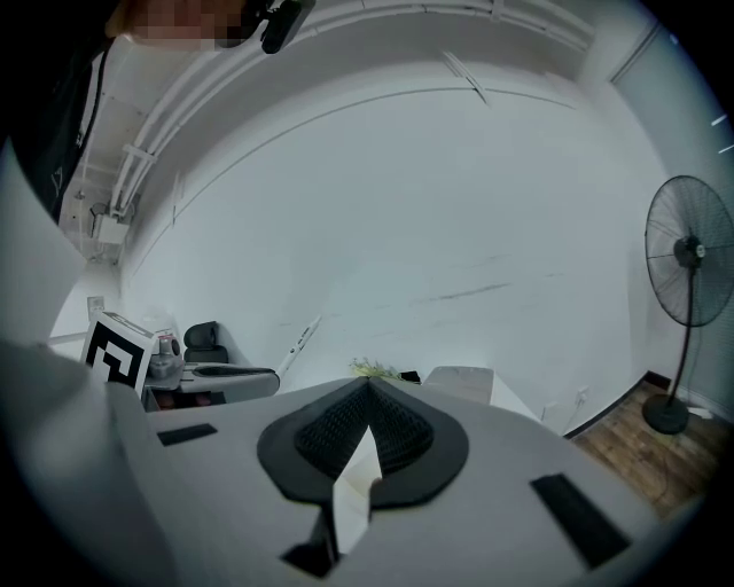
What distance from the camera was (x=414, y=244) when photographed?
2.147 feet

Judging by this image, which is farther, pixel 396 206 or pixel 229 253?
pixel 229 253

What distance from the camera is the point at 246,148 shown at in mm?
825

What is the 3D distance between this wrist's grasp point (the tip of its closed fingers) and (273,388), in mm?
130

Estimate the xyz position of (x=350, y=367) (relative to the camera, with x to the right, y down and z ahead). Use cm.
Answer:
(-7.6, 31.2, 68.1)

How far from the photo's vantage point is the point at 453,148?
59.8 centimetres

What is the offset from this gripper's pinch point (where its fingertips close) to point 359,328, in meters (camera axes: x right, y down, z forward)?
(-0.031, 0.097, 0.600)

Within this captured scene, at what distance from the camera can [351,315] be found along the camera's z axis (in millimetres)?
712

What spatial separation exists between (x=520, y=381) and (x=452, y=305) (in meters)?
0.497

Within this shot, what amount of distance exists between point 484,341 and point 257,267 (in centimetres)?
111.0

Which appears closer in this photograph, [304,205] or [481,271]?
[481,271]

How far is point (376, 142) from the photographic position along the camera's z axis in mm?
663

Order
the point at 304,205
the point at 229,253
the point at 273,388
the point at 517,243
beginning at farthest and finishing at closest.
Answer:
1. the point at 229,253
2. the point at 304,205
3. the point at 517,243
4. the point at 273,388

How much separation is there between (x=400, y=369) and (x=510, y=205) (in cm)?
84.0

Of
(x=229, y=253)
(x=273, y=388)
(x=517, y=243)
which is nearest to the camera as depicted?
(x=273, y=388)

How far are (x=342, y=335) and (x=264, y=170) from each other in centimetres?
101.9

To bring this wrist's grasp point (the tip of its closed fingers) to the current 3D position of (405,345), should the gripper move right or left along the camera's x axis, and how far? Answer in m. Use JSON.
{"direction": "right", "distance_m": 0.155}

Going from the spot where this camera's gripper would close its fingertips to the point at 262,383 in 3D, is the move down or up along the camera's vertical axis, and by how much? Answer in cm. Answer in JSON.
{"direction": "down", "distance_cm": 4.5}

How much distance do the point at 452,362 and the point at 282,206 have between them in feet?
3.480

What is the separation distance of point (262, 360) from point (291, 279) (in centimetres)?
49.0

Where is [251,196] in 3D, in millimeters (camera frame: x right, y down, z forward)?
(-671, -550, 807)

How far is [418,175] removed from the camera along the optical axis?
0.638m

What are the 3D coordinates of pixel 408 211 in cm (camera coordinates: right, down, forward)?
(16.2, -32.7, 65.3)

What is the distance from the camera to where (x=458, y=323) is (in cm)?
63.1

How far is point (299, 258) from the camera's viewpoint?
0.751 meters

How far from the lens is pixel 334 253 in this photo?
2.355 ft

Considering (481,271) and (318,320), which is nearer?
(481,271)
